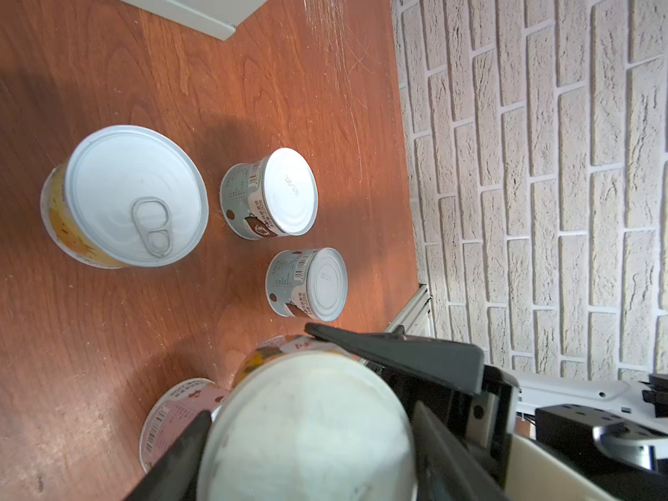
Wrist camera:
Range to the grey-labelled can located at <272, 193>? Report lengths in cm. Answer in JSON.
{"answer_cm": 24.2}
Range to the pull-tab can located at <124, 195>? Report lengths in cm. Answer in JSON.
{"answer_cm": 14.9}
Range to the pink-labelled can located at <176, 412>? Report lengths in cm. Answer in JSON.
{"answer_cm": 19.4}
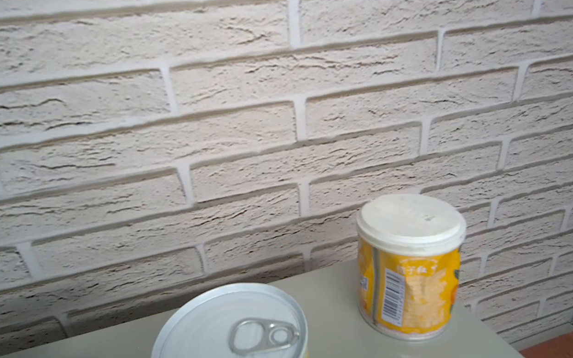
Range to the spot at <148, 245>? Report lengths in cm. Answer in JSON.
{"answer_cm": 35.5}
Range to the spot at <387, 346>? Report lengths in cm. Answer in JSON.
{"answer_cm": 20.3}
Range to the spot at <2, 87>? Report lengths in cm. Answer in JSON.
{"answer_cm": 27.4}
